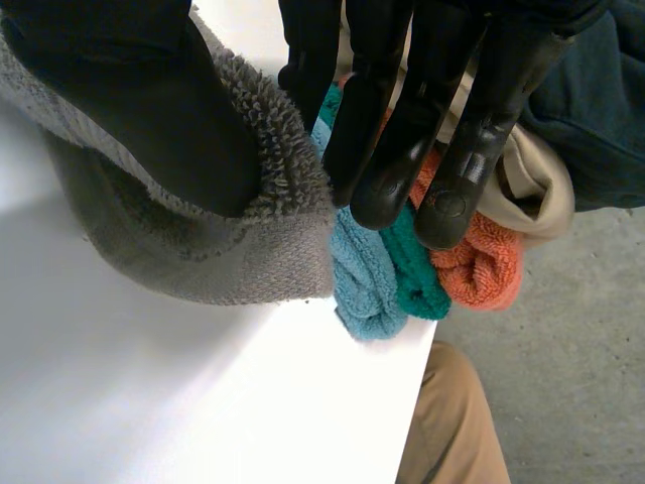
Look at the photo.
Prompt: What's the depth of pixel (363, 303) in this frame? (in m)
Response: Pixel (363, 303) sits about 0.301 m away.

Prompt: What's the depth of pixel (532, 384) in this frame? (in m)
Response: Pixel (532, 384) sits about 0.761 m away.

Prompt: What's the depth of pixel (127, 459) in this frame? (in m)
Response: Pixel (127, 459) sits about 0.190 m away.

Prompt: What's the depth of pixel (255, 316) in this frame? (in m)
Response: Pixel (255, 316) sits about 0.261 m away.

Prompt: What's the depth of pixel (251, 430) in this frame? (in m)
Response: Pixel (251, 430) sits about 0.240 m away.

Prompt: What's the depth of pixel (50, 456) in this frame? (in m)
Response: Pixel (50, 456) sits about 0.170 m away.

